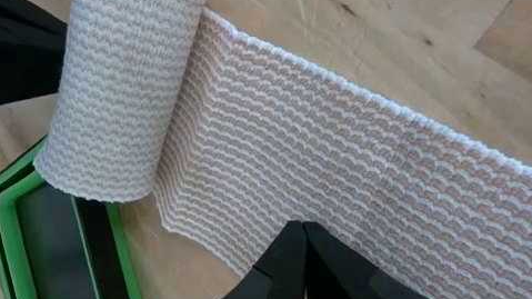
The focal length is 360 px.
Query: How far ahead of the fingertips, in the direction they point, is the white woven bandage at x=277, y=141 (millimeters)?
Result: 10mm.
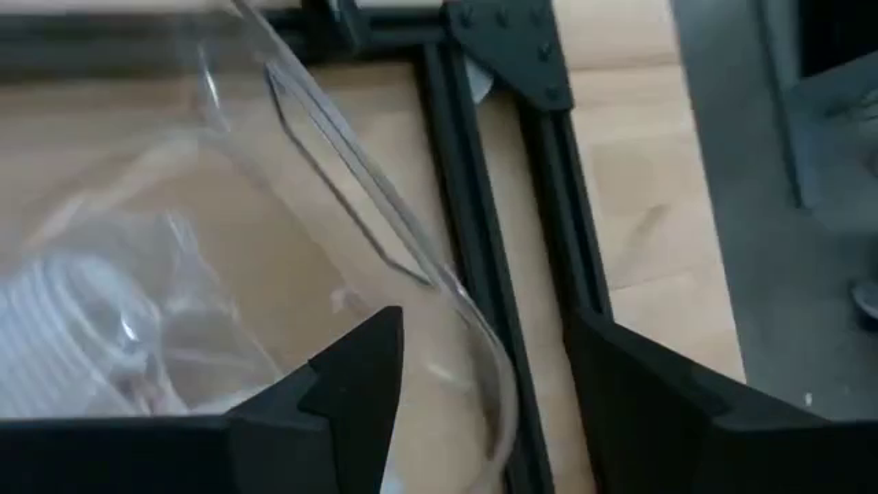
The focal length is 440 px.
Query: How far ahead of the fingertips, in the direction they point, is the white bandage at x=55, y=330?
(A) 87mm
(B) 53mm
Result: B
